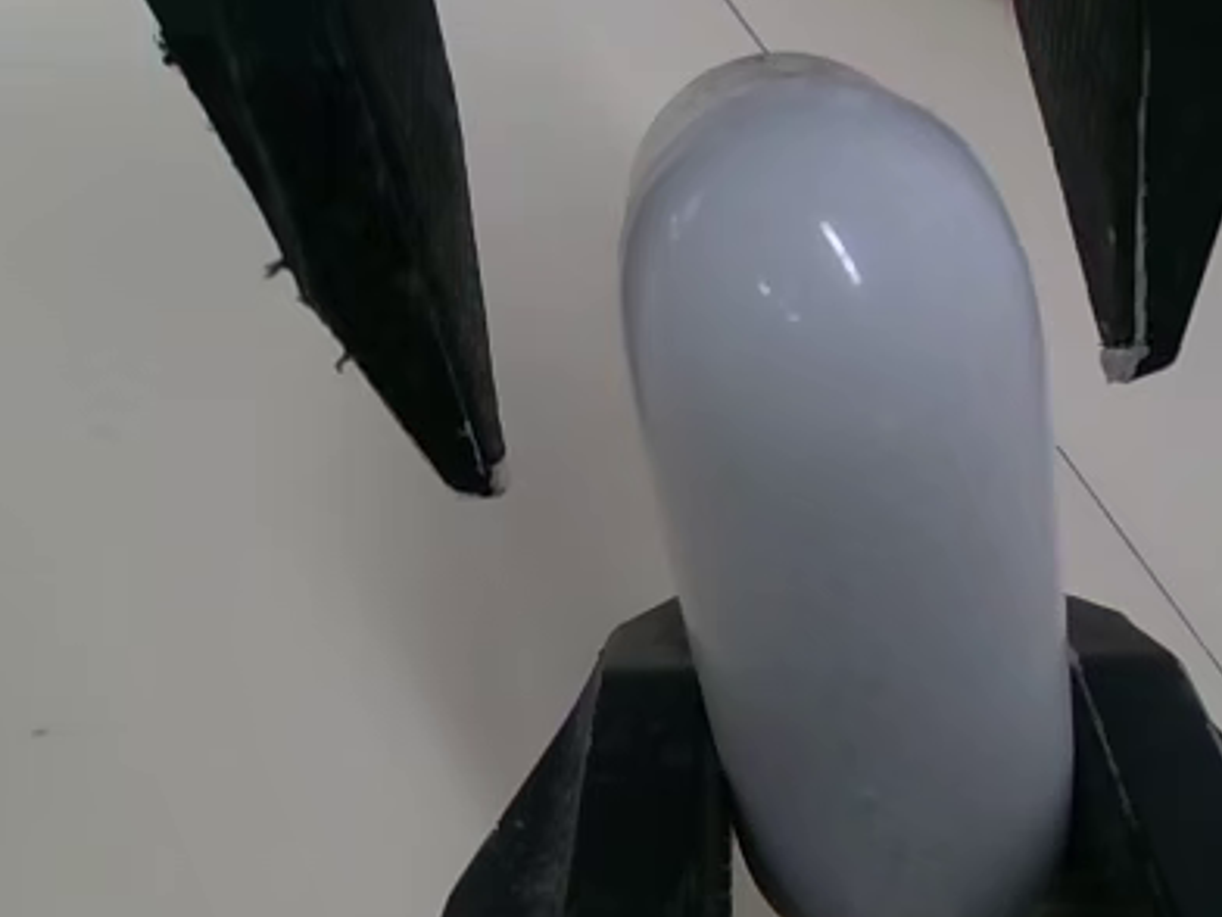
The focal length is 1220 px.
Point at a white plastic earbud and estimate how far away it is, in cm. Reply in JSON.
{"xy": [827, 285], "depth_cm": 6.1}
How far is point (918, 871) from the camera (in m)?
0.068
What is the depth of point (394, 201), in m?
0.075
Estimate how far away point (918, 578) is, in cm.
6.3
